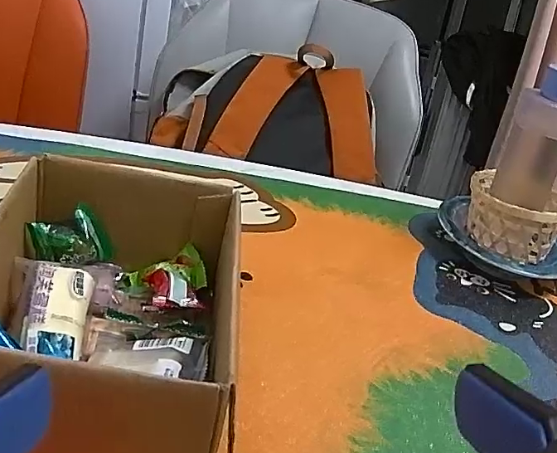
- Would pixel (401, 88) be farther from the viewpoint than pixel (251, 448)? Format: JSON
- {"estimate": true}
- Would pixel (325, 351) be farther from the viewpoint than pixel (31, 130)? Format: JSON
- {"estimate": false}
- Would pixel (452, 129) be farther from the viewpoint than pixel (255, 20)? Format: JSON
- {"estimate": true}
